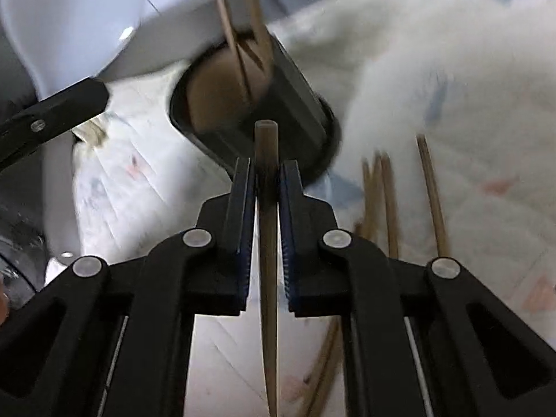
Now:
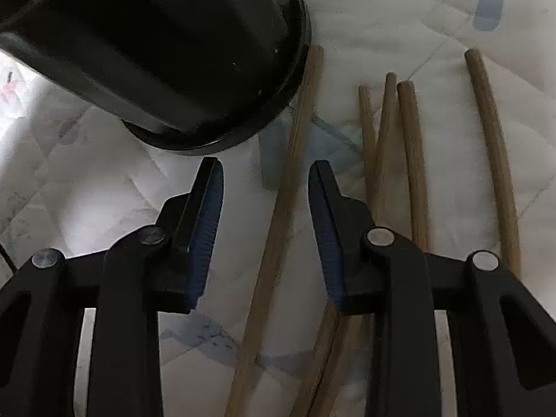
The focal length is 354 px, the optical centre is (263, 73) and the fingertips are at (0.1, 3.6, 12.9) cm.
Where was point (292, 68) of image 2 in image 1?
[329, 152]
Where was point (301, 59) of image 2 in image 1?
[334, 148]
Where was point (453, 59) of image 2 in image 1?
[411, 140]
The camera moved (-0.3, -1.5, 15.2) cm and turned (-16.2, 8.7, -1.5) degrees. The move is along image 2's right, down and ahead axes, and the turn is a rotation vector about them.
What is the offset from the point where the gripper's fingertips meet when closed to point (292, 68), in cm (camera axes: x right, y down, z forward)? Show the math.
In image 1: (329, 152)
Lens distortion: too large to triangulate
Depth ≈ 15.2 cm
Right of the camera = (x - centre x) * depth / focal length = (292 - 263) * 15.2 / 354 = 1.2 cm
Down from the camera = (y - centre y) * depth / focal length = (68 - 73) * 15.2 / 354 = -0.2 cm
Offset = (right, down, depth) - fingertips = (1.2, -0.2, 15.2) - (0.1, 3.6, 12.9) = (1.1, -3.8, 2.3) cm
Between the fingers? no
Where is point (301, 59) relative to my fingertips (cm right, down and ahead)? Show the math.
In image 1: (334, 148)
Lens distortion: too large to triangulate
Depth ≈ 15.6 cm
Right of the camera = (x - centre x) * depth / focal length = (301 - 263) * 15.6 / 354 = 1.7 cm
Down from the camera = (y - centre y) * depth / focal length = (59 - 73) * 15.6 / 354 = -0.6 cm
Offset = (right, down, depth) - fingertips = (1.7, -0.6, 15.6) - (0.1, 3.6, 12.9) = (1.6, -4.2, 2.7) cm
Between the fingers? no
